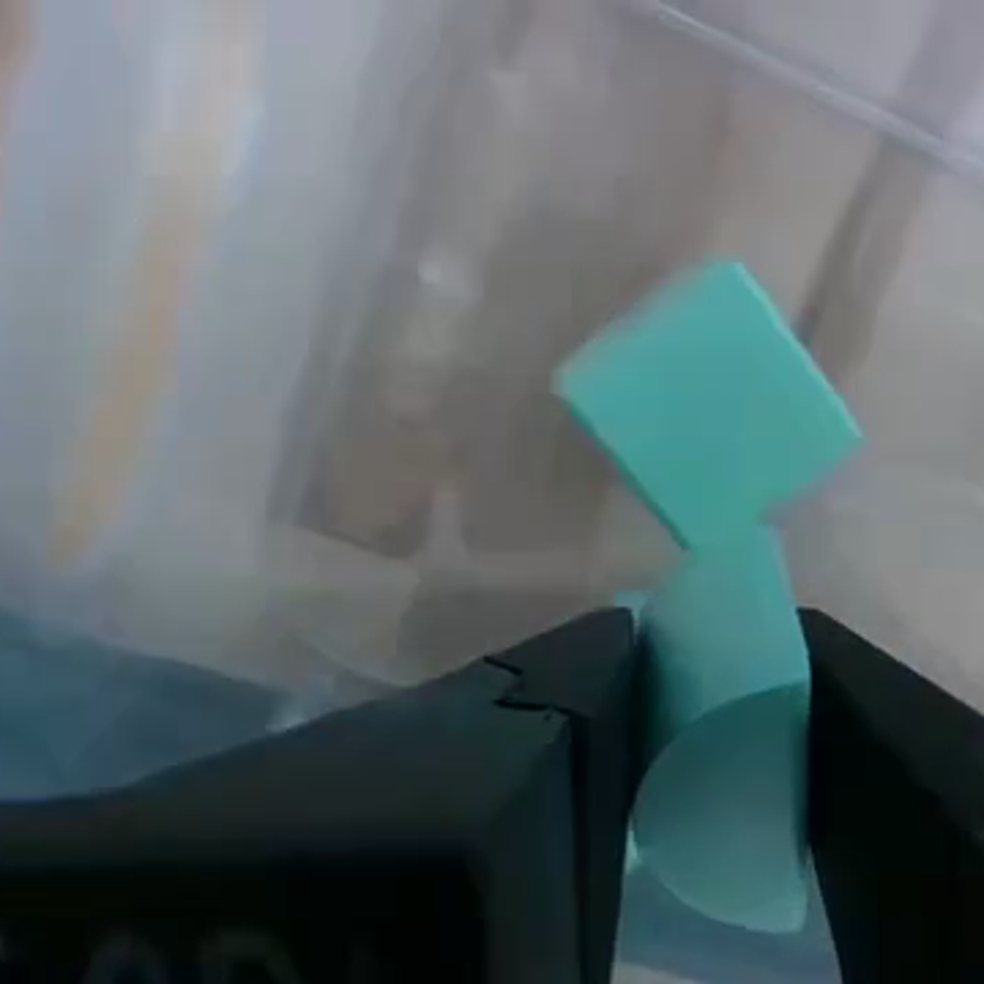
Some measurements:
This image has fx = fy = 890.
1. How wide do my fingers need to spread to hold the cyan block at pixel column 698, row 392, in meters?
Somewhere near 0.028 m.
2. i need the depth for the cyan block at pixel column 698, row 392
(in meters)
Its depth is about 0.115 m.
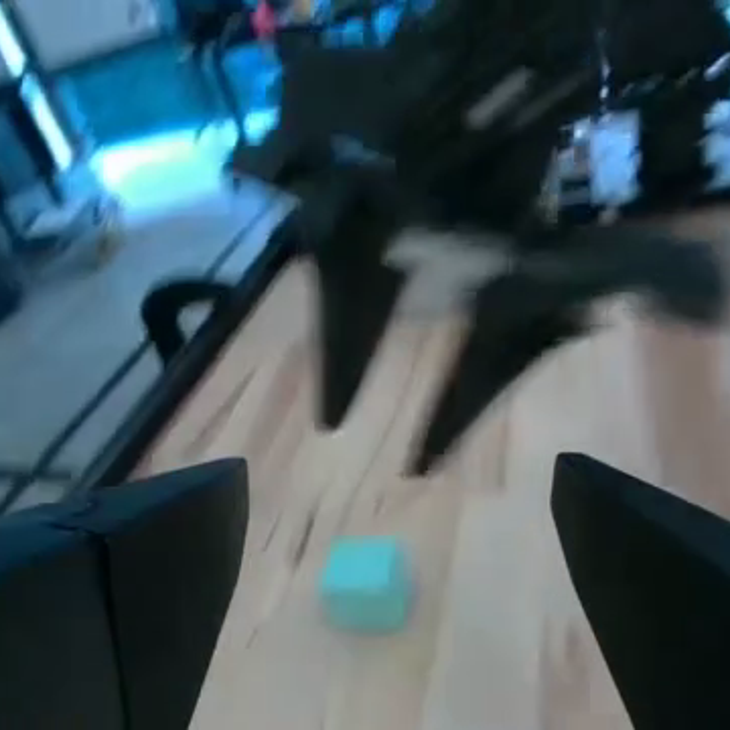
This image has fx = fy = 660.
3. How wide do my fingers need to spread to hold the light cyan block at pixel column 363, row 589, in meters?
Somewhere near 0.041 m.
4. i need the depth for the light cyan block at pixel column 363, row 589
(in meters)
Its depth is about 0.276 m.
